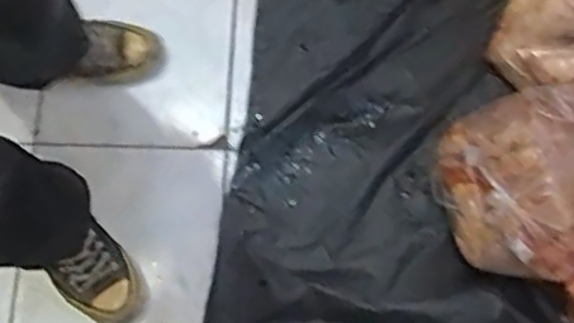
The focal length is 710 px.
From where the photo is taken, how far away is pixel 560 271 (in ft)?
3.085

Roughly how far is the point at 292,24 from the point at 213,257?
1.303ft

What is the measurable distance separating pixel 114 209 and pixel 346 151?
36.3 centimetres

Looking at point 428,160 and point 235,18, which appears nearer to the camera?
point 428,160

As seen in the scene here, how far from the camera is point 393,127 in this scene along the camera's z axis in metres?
1.091

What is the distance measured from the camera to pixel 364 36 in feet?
3.770

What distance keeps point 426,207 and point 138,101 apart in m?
0.473

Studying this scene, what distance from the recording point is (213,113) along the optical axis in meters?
1.124

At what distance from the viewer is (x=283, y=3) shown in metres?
1.175

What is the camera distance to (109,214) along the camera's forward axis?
109.5 cm

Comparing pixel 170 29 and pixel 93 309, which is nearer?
pixel 93 309

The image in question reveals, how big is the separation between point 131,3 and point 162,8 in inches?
1.98

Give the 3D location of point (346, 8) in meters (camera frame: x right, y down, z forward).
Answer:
(0.098, -0.252, 1.163)

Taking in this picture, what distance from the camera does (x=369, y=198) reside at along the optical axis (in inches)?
42.52

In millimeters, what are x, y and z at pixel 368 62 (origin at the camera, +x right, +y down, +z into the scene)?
(130, -159, 1133)

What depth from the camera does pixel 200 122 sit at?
112.2cm

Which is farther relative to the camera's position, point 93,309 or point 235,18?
point 235,18

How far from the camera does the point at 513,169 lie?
0.956 metres

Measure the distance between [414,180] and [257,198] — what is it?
24.1 cm

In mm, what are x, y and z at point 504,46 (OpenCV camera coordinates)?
(335, -178, 1069)

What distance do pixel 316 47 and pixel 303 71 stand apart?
45 mm
